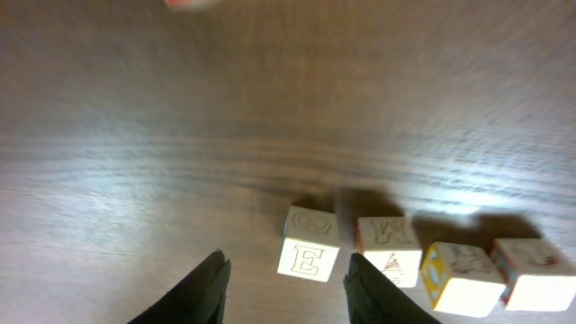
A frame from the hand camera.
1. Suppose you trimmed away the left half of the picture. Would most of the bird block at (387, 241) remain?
Yes
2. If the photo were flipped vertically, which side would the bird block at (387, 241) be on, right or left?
Right
